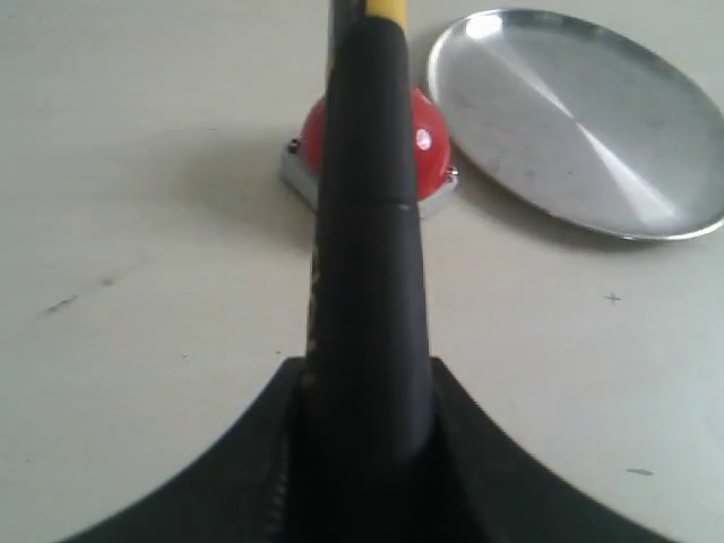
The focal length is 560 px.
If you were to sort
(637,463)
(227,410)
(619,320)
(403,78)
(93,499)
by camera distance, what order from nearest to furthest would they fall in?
(403,78), (93,499), (227,410), (637,463), (619,320)

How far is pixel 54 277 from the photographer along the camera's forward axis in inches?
11.80

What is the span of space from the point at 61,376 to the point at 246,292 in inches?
3.84

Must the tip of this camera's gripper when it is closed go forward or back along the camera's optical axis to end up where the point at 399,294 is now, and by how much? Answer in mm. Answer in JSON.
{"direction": "back", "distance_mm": 23}

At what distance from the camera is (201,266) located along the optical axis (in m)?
0.319

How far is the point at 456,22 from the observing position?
19.38 inches

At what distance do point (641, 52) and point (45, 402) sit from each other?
54.4 cm

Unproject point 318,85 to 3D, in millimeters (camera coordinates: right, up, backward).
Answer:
(-33, 126, -434)

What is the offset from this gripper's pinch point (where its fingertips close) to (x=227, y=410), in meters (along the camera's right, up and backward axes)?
(-0.067, -0.048, -0.155)

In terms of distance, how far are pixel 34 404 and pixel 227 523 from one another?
247 mm

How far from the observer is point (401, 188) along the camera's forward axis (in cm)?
11.0

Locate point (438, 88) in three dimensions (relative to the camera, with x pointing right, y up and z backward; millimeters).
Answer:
(63, 128, -452)

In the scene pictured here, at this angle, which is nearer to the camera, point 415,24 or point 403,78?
point 403,78

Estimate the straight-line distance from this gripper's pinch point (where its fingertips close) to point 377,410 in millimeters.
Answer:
32

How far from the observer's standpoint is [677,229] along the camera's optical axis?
39.7 centimetres

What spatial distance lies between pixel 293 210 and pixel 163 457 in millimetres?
162

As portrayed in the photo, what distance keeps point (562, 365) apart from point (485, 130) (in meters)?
0.198

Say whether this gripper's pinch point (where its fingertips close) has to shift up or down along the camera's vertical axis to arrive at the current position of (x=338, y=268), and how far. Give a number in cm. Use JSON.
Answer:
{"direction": "up", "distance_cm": 2.8}

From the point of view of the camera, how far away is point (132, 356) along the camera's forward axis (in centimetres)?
28.2

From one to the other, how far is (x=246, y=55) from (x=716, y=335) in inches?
15.17

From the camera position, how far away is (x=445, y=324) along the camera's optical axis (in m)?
0.326

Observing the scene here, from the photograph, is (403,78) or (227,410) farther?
(227,410)

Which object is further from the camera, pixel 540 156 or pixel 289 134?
pixel 540 156

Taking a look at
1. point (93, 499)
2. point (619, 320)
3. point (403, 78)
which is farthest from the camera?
point (619, 320)

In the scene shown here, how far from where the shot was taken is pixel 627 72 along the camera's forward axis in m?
0.513

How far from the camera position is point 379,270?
9.8cm

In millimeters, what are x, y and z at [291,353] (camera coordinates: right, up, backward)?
(-37, -57, -298)
